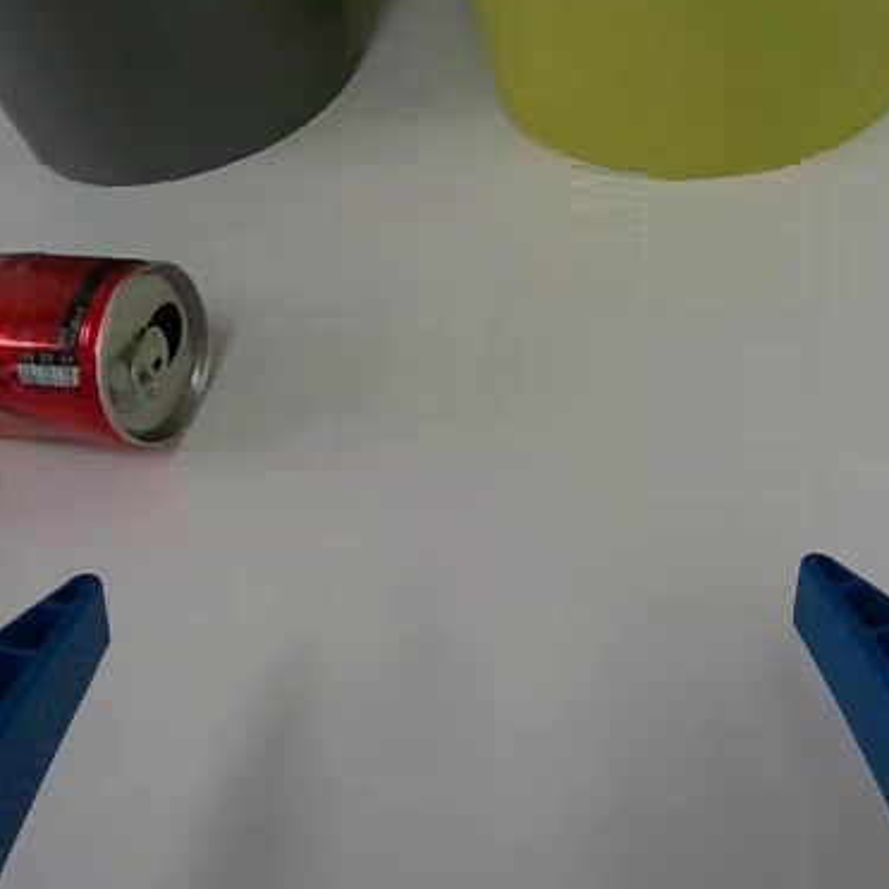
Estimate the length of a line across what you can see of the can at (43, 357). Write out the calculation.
Physical span ≈ 5.0 cm
Edge pixels: (39, 435), (49, 256)
Span in the image = √((49 − 39)² + (435 − 256)²) = 179 px
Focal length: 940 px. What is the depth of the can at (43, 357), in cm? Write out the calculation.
Distance from the camera = focal length × physical span / span in the image = 940 × 5.0 / 179 = 26.3 cm
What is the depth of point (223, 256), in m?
0.336
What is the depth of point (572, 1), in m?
0.289
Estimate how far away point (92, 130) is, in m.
0.366
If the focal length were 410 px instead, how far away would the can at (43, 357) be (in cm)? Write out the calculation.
Distance from the camera = focal length × physical span / span in the image = 410 × 5.0 / 179 = 11.5 cm
